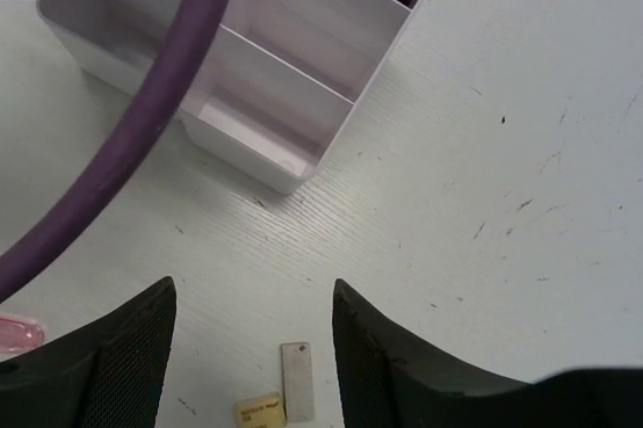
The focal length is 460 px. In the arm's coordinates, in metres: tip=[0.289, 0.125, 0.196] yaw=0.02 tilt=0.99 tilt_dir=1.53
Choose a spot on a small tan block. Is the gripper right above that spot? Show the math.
Small tan block: pixel (260, 414)
Going straight down, the gripper lands at: (240, 286)
Error right in the image ≈ 0.014 m
Error up in the image ≈ -0.088 m
Image right, in the arm's axes = (cos(yaw), sin(yaw)) = (cos(0.02), sin(0.02)) = (1.000, 0.020)
Image up, in the arm's axes = (-sin(yaw), cos(yaw)) = (-0.020, 1.000)
Move = error right * image right + error up * image up = 0.014 * (1.000, 0.020) + (-0.088) * (-0.020, 1.000) = (0.016, -0.088) m
Goal = tip + move = (0.289, 0.125) + (0.016, -0.088) = (0.305, 0.037) m
Distance to move = sqrt(0.016^2 + (-0.088)^2) = 0.089 m
Lined up (within 0.02 m)? 0.089 >= 0.02, so no
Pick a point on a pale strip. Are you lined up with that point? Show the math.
Pale strip: pixel (297, 381)
Going straight down, the gripper lands at: (240, 286)
Error right in the image ≈ 0.041 m
Error up in the image ≈ -0.066 m
Image right, in the arm's axes = (cos(yaw), sin(yaw)) = (cos(0.02), sin(0.02)) = (1.000, 0.020)
Image up, in the arm's axes = (-sin(yaw), cos(yaw)) = (-0.020, 1.000)
Move = error right * image right + error up * image up = 0.041 * (1.000, 0.020) + (-0.066) * (-0.020, 1.000) = (0.042, -0.065) m
Goal = tip + move = (0.289, 0.125) + (0.042, -0.065) = (0.331, 0.060) m
Distance to move = sqrt(0.042^2 + (-0.065)^2) = 0.077 m
Lined up (within 0.02 m)? 0.077 >= 0.02, so no
